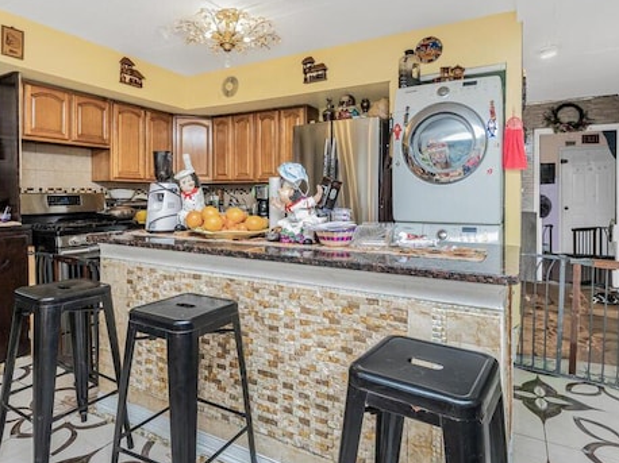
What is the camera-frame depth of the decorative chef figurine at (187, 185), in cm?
224.0
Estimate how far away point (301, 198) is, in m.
1.868
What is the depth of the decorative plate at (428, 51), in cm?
308.8
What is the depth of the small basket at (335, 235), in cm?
173.4
